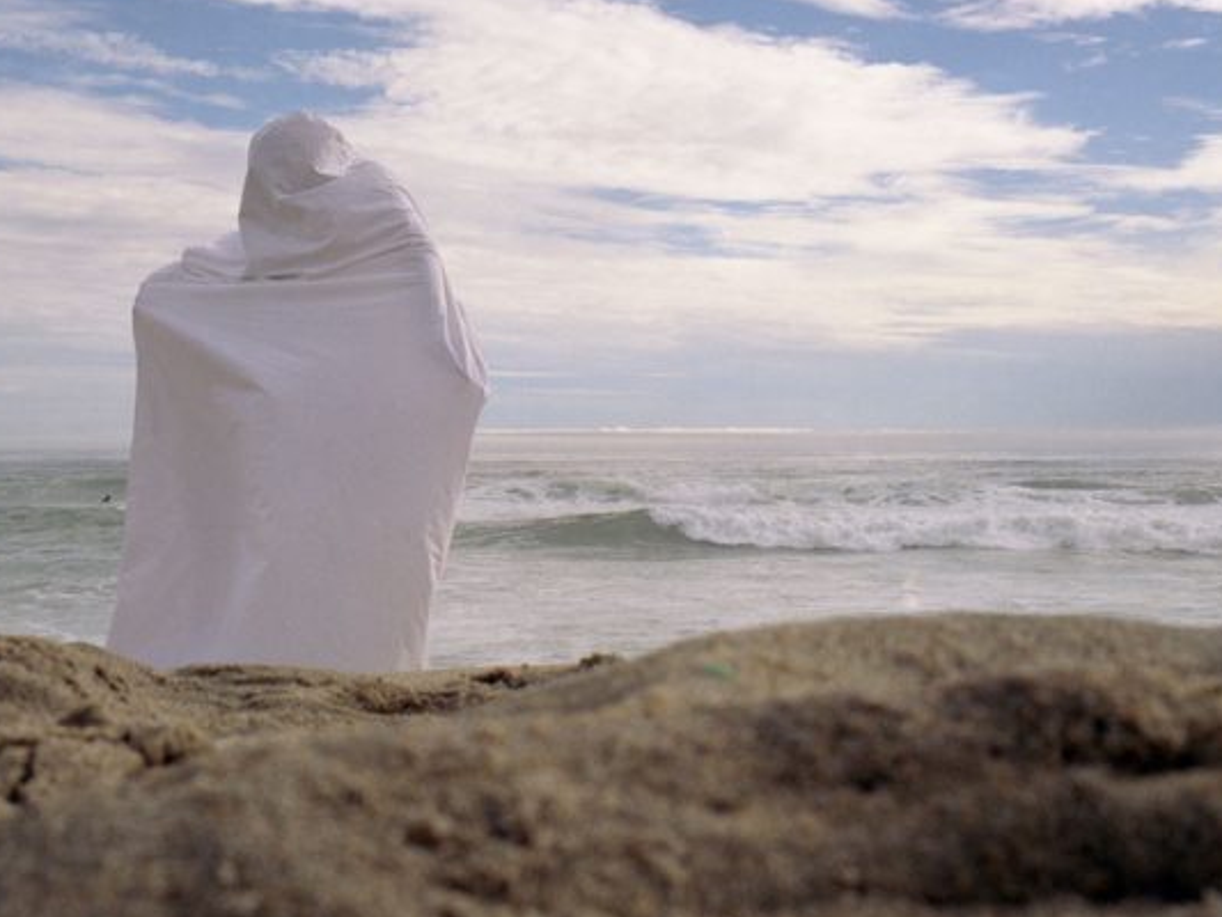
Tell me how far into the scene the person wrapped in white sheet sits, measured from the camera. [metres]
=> 4.08 m
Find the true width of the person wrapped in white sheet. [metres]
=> 0.61 m
